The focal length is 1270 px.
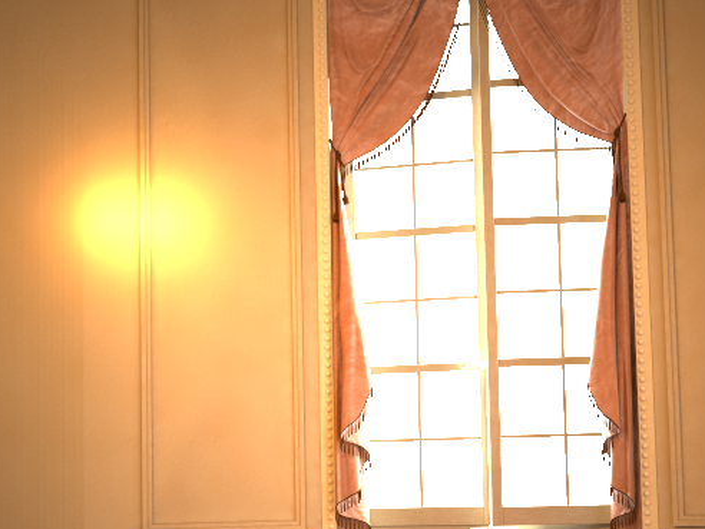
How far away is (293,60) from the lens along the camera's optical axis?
5.75 meters

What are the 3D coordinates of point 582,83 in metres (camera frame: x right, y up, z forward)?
(0.98, 0.76, 5.45)

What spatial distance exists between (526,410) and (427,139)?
1328 millimetres

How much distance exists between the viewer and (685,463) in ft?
16.5

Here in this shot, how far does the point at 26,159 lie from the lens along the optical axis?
5.54m

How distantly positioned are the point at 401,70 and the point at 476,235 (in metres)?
0.79

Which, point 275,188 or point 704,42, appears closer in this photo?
point 704,42

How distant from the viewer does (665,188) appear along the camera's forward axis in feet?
17.1

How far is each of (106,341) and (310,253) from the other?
3.15ft

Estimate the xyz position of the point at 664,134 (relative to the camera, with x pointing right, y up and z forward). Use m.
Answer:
(1.28, 0.53, 5.25)

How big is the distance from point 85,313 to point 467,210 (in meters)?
1.75

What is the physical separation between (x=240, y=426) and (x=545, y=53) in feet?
6.82

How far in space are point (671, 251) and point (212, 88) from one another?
2.13m

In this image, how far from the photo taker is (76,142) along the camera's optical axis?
5.60 m

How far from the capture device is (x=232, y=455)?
548 centimetres

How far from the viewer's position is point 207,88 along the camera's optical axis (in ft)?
18.8

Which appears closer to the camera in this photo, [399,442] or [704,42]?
[704,42]

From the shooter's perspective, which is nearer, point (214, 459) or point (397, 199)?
point (214, 459)

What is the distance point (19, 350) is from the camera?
212 inches

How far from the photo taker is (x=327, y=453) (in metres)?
5.47

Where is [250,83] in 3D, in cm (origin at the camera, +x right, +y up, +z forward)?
(-45, 80, 576)
